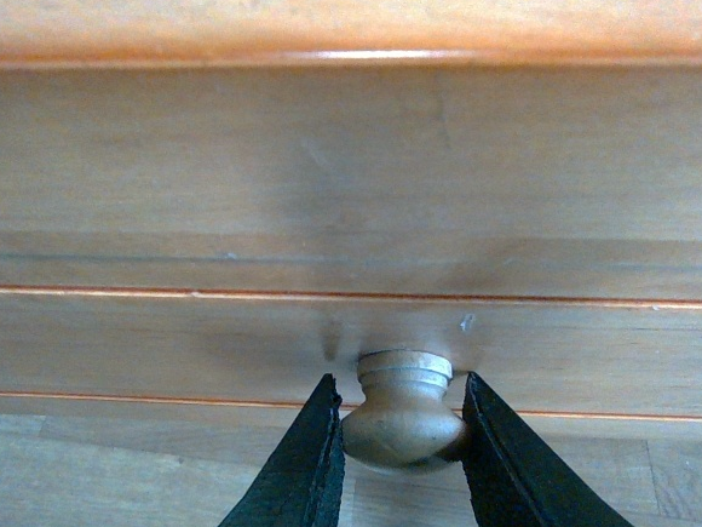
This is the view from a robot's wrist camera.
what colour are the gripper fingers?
black
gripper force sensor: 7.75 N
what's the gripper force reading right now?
the gripper force sensor reads 7.75 N.
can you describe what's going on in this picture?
two dark gripper fingers are positioned on either side of a rounded knob on a piece of wooden furniture. the furniture has smooth, light brown wood with horizontal edges running across it. a wooden surface that looks like a floor is visible at the bottom.
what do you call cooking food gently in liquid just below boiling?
simmering
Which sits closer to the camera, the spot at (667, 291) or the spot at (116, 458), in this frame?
the spot at (667, 291)
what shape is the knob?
rounded, with a narrower neck
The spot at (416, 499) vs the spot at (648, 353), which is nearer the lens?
the spot at (648, 353)
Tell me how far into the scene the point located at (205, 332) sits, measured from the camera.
82mm
